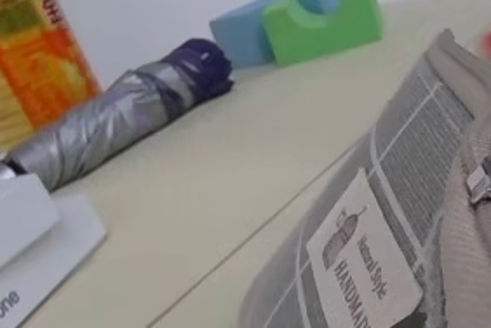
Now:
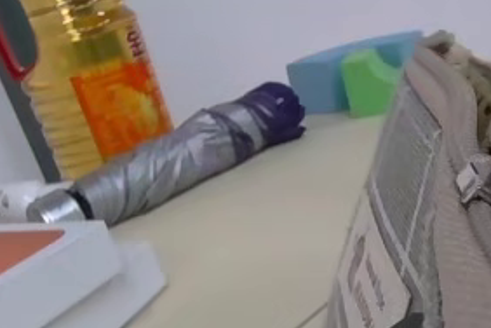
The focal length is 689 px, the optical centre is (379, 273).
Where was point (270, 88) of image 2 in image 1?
[195, 44]
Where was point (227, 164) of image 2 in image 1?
[159, 123]
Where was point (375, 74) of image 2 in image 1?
[297, 22]
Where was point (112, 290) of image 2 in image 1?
[53, 240]
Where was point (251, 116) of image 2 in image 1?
[178, 73]
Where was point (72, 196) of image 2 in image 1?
[7, 165]
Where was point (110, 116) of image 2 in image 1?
[36, 85]
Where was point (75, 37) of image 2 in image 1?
out of view
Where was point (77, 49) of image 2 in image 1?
out of view
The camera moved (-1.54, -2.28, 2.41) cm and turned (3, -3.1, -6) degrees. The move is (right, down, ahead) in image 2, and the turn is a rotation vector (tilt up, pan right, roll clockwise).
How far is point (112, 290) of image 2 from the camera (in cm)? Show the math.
Same point in image 1: (53, 240)
Lens distortion: small
Without the rotation = (53, 240) rotated by (-3, 3.1, 6) degrees = (101, 245)
Parallax in y = 245 - 290 = -45 px
Pixels from centre = 245 - 273 = -28 px
Depth = (focal length * move down - pixels from centre * move ahead) / parallax = (689 * (-2.28) - (-28) * 2.41) / (-45) = (-1570.92 - (-67.48)) / (-45) = -1503.44 / (-45) = 33.4 cm
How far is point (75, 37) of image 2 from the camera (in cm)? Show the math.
Same point in image 1: out of view, so can't triangulate
Depth: about 50.1 cm
